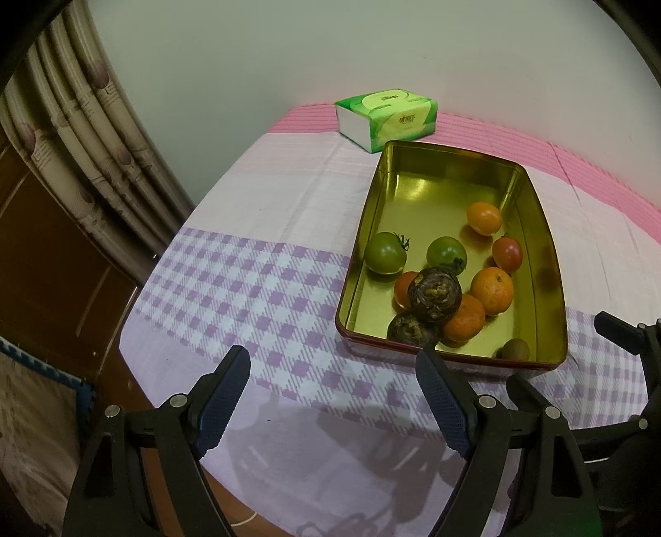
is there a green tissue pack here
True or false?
True.
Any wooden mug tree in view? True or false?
False.
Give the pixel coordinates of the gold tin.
(363, 231)
